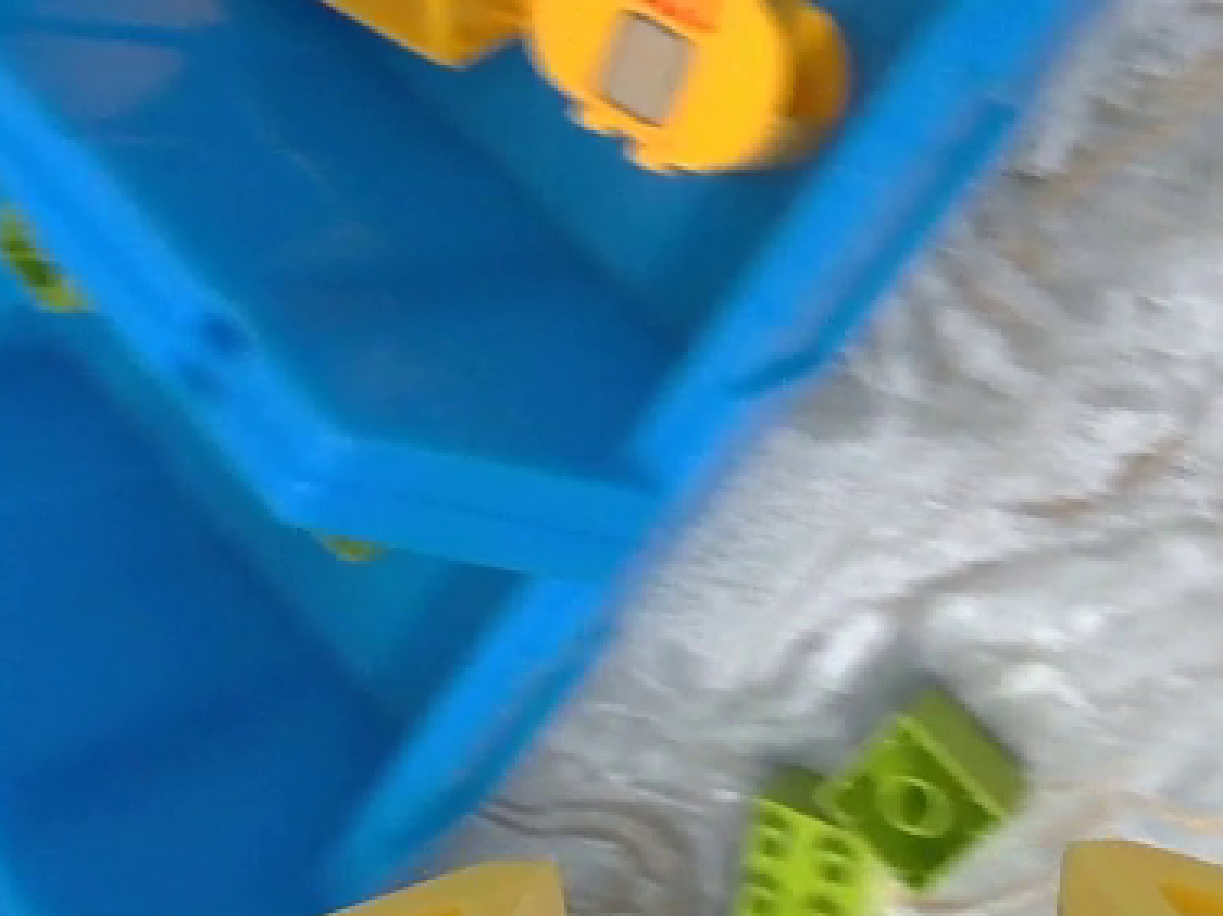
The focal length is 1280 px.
Q: To get the green brick @ [810, 878] out of the picture by the shortest sideways route, do I slide it left or right?
A: Right.
Q: Which side of centre, right or left, is the only one the lime green lego @ [934, 787] is present in?
A: Right.
Q: Pushed sideways the long way to the frame's border, which border does the green brick @ [810, 878] hit, left or right?
A: Left.
